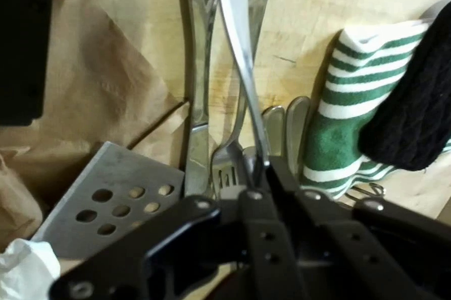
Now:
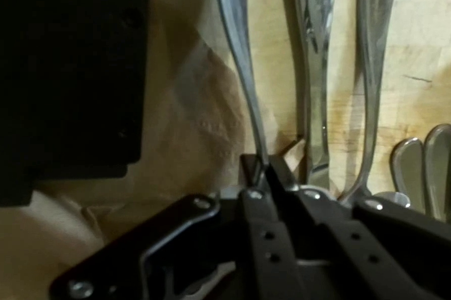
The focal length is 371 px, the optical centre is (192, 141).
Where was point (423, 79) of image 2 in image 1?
[289, 60]
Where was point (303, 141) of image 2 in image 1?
[188, 103]
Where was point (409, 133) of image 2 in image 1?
[276, 101]
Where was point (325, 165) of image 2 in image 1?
[205, 123]
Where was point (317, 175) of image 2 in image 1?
[198, 131]
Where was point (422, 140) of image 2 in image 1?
[285, 107]
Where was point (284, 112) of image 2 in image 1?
[174, 78]
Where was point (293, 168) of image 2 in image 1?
[178, 125]
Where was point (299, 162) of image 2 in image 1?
[184, 120]
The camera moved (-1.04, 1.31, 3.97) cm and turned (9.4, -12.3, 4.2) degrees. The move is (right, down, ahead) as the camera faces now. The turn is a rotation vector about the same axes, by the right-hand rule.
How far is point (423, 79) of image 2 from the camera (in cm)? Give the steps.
Same point in image 1: (289, 60)
Lens distortion: small
With the camera's turn undone = (289, 60) rotated by (-9.4, 12.3, -4.2) degrees = (372, 108)
Shift in x = 372 − 423 = -51 px
Pixels from centre = 372 − 192 = 180 px
Depth = (focal length × move right − pixels from centre × move ahead) / shift = (371 × (-1.04) − 180 × 3.97) / (-51) = (-385.84 − 714.6) / (-51) = -1100.44 / (-51) = 21.6 cm
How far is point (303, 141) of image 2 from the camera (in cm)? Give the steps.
Same point in image 1: (188, 103)
Lens distortion: small
With the camera's turn undone = (188, 103) rotated by (-9.4, 12.3, -4.2) degrees = (268, 161)
Shift in x = 268 − 303 = -35 px
Pixels from centre = 268 − 192 = 76 px
Depth = (focal length × move right − pixels from centre × move ahead) / shift = (371 × (-1.04) − 76 × 3.97) / (-35) = (-385.84 − 301.72) / (-35) = -687.56 / (-35) = 19.6 cm
